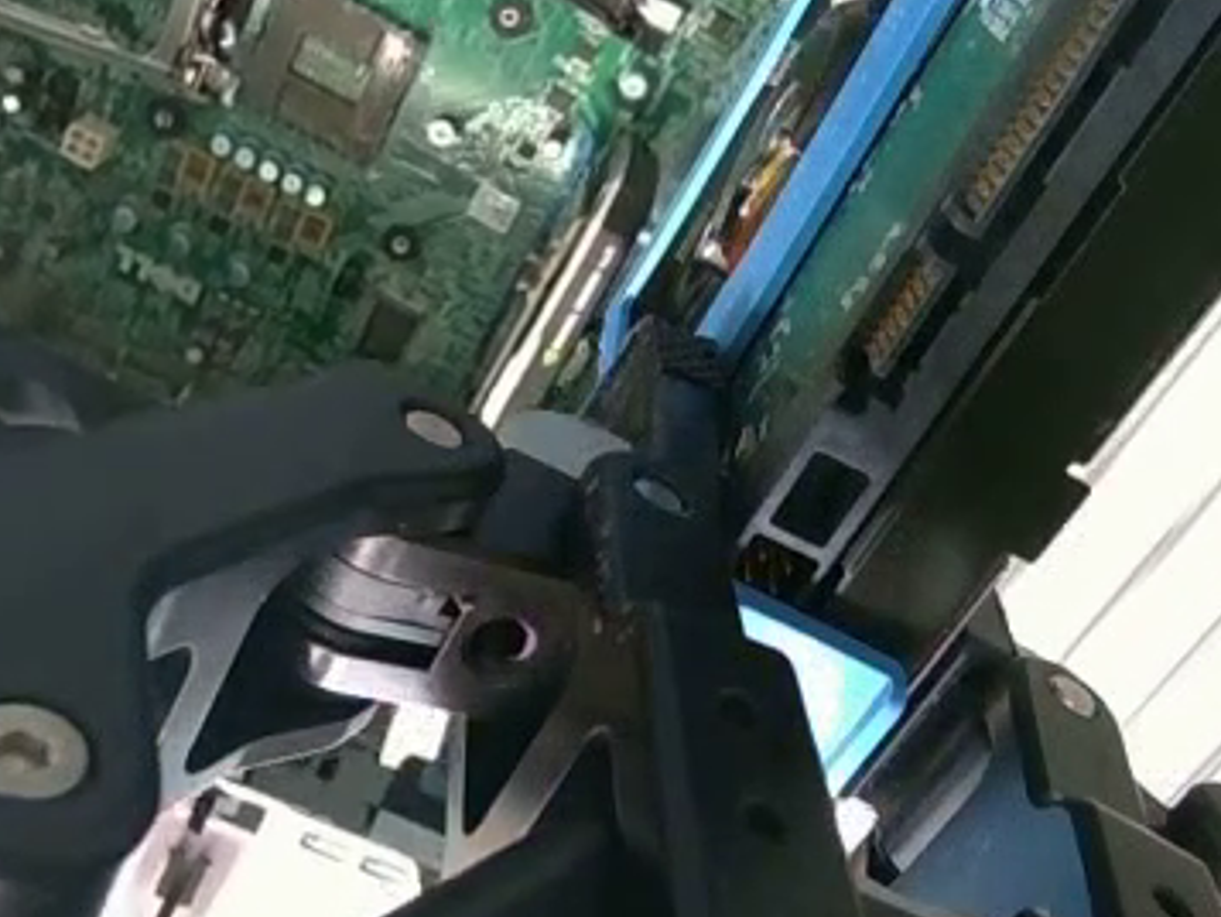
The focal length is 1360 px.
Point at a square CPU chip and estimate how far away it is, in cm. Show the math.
Pixel: (333, 70)
Edges: (261, 33), (402, 103)
Size in the image = √((402 - 261)² + (103 - 33)²) = 157 px
Real size ≈ 4.2 cm
Distance = focal length × real size / size in the image = 1360 × 4.2 / 157 = 36.4 cm
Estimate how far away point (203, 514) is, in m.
0.088
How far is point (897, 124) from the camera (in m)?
0.137
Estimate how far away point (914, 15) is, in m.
0.137
